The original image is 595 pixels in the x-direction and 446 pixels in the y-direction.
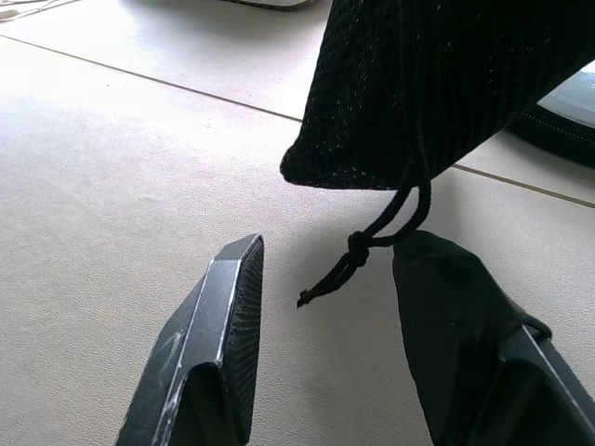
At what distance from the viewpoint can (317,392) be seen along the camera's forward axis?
101 mm

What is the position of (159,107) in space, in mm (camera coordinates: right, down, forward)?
(-79, -68, 216)

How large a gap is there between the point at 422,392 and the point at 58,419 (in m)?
0.096

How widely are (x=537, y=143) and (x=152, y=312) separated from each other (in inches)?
8.10

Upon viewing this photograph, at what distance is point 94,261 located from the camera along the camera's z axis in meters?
0.137

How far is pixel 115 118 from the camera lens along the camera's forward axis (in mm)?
208

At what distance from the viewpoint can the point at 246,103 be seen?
215 mm

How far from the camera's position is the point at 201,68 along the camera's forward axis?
248mm

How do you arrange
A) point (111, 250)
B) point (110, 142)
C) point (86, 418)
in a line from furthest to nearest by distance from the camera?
point (110, 142), point (111, 250), point (86, 418)

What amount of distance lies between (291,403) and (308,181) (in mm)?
67

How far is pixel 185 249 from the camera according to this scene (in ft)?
0.466

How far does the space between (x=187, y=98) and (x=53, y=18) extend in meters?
0.198

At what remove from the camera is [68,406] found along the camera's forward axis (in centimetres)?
10.1

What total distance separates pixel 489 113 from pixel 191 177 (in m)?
0.126

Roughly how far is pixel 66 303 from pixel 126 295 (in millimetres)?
20

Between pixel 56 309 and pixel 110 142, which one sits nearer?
pixel 56 309

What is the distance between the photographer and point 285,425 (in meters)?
0.096

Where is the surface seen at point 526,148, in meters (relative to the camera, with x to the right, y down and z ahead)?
(0.127, -0.040, 0.196)

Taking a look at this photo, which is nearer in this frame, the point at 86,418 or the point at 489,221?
the point at 86,418

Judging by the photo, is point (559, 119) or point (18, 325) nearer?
point (18, 325)

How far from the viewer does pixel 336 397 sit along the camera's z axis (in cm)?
9.9

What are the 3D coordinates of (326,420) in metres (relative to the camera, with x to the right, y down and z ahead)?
(0.009, 0.052, 0.096)

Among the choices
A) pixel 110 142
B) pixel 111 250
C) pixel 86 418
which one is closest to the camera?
pixel 86 418
